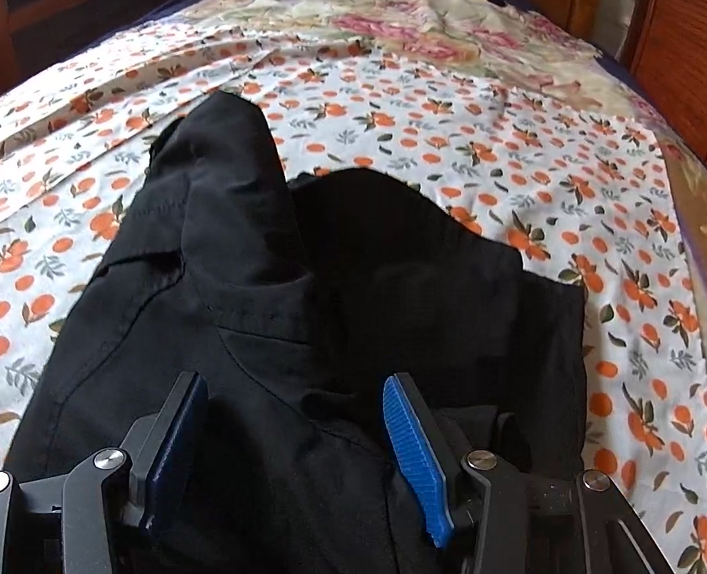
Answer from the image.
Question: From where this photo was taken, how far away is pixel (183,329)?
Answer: I'd say 5.0 in.

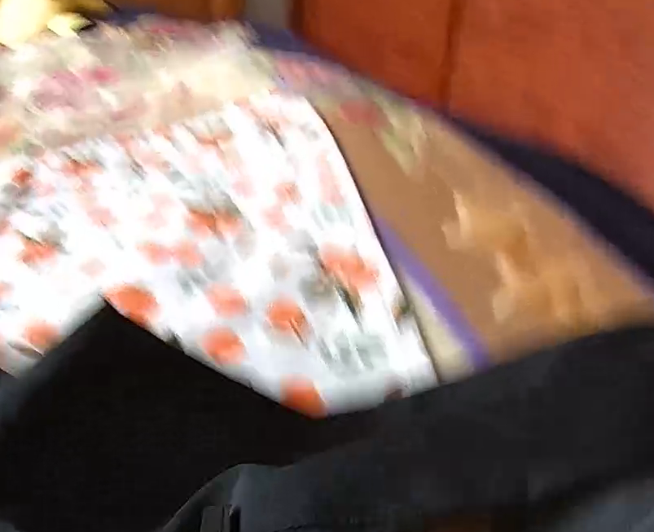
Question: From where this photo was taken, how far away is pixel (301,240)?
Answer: I'd say 11.5 in.

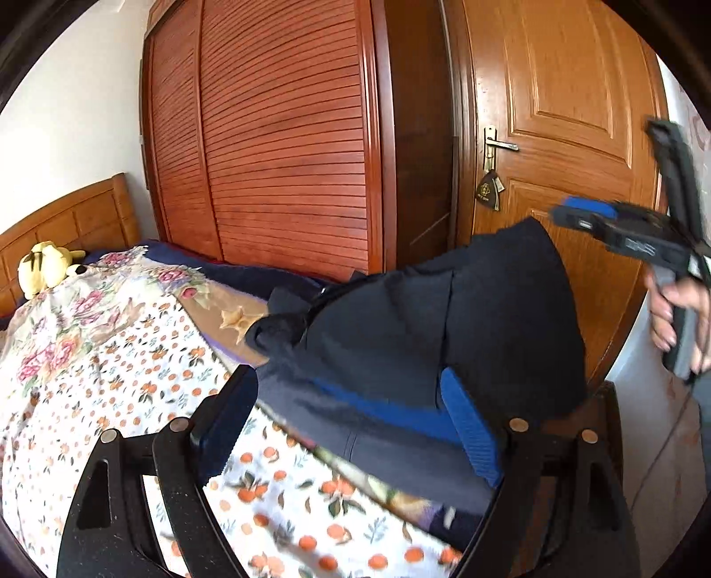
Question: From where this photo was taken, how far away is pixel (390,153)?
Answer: I'd say 17.2 in.

